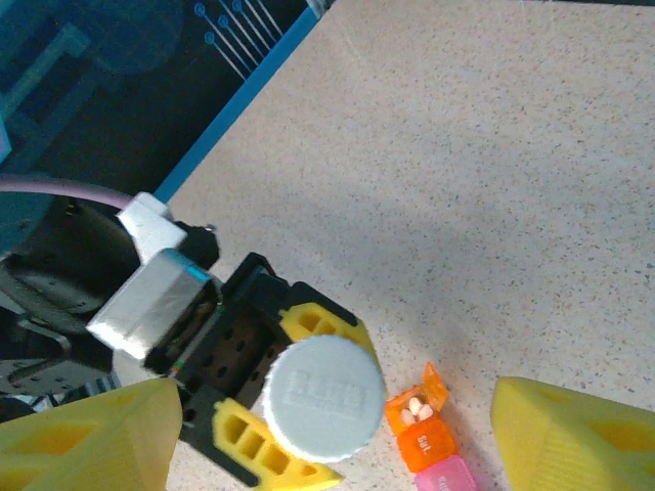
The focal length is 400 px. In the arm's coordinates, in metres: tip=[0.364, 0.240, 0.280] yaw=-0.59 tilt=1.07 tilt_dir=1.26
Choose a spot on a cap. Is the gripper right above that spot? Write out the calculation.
Cap: at (323, 389)
Spot straight below the gripper: (496, 460)
Offset right in the image ≈ -0.020 m
Offset up in the image ≈ 0.010 m
Image right, in the arm's axes = (cos(yaw), sin(yaw)) = (cos(-0.59), sin(-0.59)) = (0.831, -0.556)
Image up, in the arm's axes = (-sin(yaw), cos(yaw)) = (0.556, 0.831)
Move = offset right * image right + offset up * image up = -0.020 * (0.831, -0.556) + 0.010 * (0.556, 0.831) = (-0.011, 0.019) m
Target = tip + move = (0.364, 0.240) + (-0.011, 0.019) = (0.353, 0.259) m
Length of the move = sqrt((-0.011)^2 + 0.019^2) = 0.022 m
Lined up (within 0.02 m)? 0.022 >= 0.02, so no
